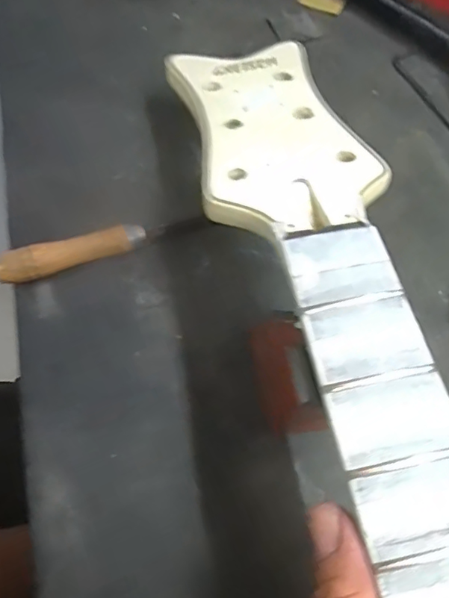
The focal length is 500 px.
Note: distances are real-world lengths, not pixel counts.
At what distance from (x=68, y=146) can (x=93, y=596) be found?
0.289 m

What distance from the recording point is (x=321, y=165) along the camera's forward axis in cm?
25.7

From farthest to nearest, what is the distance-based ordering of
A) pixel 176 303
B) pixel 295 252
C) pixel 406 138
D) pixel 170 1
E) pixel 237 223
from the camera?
1. pixel 170 1
2. pixel 406 138
3. pixel 176 303
4. pixel 237 223
5. pixel 295 252

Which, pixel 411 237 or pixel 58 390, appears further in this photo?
pixel 411 237

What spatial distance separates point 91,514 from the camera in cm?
26.5

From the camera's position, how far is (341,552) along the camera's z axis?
0.168 metres

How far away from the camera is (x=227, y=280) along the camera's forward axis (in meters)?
0.323

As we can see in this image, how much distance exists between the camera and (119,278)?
1.037 ft

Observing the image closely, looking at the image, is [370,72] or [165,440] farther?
[370,72]

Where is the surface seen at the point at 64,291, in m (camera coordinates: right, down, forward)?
(-0.100, -0.005, 0.311)

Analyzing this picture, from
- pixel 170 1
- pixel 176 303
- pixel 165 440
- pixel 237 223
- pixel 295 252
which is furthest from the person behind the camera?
pixel 170 1

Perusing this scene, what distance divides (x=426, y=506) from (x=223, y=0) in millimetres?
418

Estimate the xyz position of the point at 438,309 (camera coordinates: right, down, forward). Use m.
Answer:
(0.136, 0.007, 0.318)

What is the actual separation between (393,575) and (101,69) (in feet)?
1.247

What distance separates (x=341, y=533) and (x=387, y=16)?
423mm

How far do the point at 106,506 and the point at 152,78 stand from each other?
30.4 centimetres

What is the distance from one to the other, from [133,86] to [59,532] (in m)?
0.311

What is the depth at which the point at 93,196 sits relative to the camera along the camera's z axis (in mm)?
348

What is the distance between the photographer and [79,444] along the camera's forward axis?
0.916ft

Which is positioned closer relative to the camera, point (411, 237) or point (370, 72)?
point (411, 237)

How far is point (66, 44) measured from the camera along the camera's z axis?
39.4cm

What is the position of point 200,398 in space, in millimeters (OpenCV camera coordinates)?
(-14, 58, 292)

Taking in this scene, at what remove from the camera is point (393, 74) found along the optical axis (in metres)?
0.402
